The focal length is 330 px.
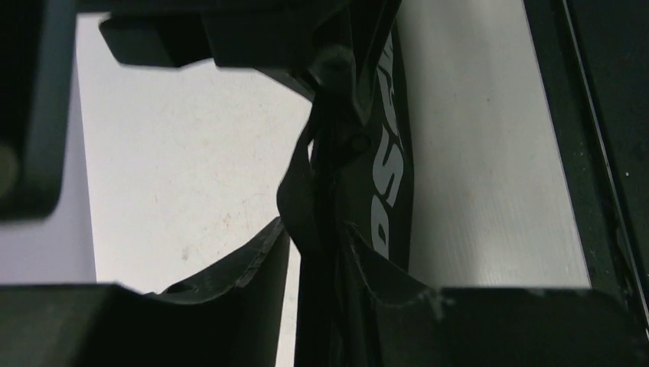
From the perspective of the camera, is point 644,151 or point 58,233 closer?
point 644,151

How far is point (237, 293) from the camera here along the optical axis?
0.234 feet

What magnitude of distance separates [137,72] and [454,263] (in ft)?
1.75

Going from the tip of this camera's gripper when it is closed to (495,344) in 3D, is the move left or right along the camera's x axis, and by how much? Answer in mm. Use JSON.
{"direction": "right", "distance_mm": 21}

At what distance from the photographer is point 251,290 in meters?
0.07

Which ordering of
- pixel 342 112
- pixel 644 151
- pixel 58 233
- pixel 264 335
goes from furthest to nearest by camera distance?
pixel 58 233 → pixel 644 151 → pixel 342 112 → pixel 264 335

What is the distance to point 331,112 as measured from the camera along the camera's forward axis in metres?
0.15

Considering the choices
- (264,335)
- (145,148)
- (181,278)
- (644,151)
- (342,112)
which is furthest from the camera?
(145,148)

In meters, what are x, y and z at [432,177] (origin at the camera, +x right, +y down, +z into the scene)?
(0.095, -0.009, 0.287)

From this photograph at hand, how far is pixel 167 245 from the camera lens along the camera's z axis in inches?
18.83

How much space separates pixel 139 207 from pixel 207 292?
1.695 feet

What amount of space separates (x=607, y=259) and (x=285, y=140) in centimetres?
29.6

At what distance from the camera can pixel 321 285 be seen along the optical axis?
0.13 metres

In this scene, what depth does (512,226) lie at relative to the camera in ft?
0.84

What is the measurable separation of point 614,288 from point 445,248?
113 millimetres

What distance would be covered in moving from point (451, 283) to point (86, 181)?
641 millimetres

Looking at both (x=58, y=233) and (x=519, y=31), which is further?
(x=58, y=233)

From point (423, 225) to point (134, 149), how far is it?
463mm

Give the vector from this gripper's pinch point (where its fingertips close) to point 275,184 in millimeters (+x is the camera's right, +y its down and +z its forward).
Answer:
(-49, -20, 226)

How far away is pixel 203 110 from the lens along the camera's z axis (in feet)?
1.44

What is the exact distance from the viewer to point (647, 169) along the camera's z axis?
21.6 centimetres

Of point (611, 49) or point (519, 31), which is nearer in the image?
point (611, 49)

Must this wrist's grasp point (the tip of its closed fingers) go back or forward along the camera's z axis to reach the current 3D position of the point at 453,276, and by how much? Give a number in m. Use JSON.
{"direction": "forward", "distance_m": 0.128}

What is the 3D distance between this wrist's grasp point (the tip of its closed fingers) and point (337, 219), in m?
0.01

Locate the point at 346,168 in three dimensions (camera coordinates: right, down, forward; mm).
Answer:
(12, -9, 164)

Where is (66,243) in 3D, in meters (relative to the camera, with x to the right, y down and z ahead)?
(-0.459, 0.100, 0.588)

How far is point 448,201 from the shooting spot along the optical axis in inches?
11.01
